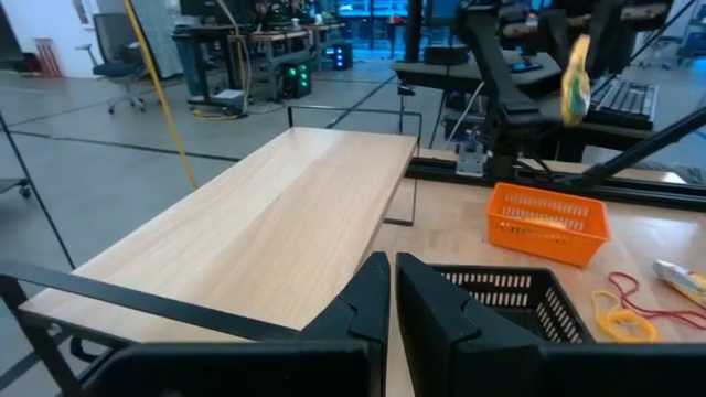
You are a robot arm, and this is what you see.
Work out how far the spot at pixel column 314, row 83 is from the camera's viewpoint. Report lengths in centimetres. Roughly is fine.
499 cm
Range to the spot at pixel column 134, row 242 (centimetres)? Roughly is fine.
28 cm
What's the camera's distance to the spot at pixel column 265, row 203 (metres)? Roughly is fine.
0.34 m
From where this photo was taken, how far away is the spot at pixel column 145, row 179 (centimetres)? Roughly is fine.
254 cm
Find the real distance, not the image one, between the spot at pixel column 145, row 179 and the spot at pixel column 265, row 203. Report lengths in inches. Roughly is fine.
103 in
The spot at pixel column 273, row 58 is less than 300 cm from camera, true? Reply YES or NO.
NO
